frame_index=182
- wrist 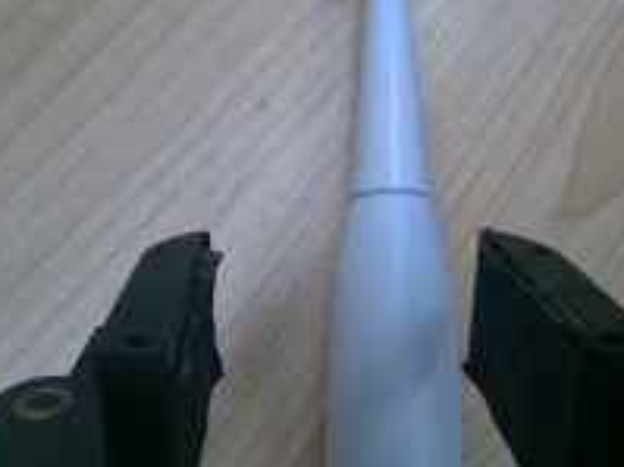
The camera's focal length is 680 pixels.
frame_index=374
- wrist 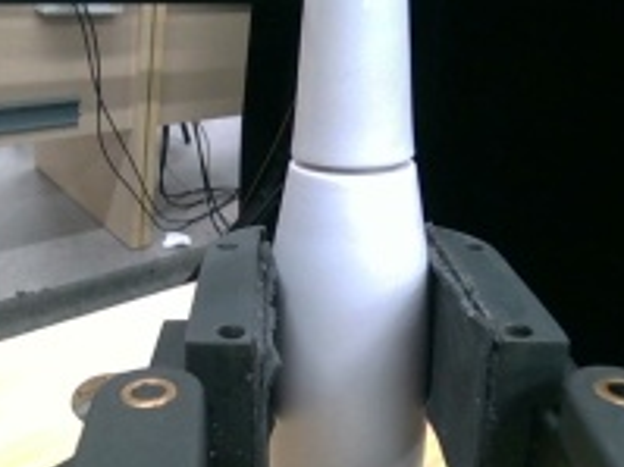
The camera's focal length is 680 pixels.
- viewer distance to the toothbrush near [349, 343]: 0.088 meters.
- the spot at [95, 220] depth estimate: 1.747 meters.
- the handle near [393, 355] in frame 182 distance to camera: 0.122 meters.
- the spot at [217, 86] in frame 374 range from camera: 1.609 meters.
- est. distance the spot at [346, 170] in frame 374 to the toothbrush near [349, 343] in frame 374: 0.022 meters.
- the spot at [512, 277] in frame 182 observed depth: 0.089 meters.
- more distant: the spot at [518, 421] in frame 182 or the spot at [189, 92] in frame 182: The spot at [189, 92] in frame 182.
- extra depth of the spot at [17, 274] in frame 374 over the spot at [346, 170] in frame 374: 1.396 meters.
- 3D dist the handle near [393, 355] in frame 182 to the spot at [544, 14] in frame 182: 0.086 meters.
